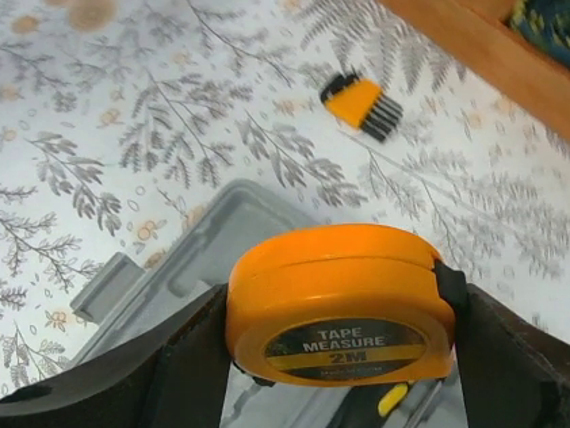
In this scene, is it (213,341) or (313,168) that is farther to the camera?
(313,168)

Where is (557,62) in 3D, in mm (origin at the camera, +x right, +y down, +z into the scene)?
(159, -89, 295)

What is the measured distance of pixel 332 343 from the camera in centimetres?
12.3

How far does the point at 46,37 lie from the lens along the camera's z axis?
17.54 inches

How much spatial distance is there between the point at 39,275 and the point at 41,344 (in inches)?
1.79

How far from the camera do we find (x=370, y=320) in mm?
115

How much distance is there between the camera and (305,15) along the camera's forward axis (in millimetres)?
408

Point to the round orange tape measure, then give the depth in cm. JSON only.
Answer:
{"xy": [340, 308], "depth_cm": 11.2}

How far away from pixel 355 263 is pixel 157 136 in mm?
299

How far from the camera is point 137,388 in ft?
0.264

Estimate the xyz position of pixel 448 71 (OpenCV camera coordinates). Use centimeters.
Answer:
(11.5, -10.1, 36.5)

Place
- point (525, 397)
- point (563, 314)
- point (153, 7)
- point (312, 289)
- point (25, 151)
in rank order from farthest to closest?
point (153, 7) > point (25, 151) > point (563, 314) > point (312, 289) > point (525, 397)

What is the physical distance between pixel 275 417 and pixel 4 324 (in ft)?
0.975

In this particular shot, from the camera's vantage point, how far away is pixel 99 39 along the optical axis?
434mm

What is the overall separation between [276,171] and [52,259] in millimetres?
156

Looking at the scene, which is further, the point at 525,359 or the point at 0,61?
the point at 0,61

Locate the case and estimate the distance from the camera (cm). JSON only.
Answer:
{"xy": [168, 272], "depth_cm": 32.7}

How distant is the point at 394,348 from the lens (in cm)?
12.6

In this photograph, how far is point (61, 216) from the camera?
37.4cm
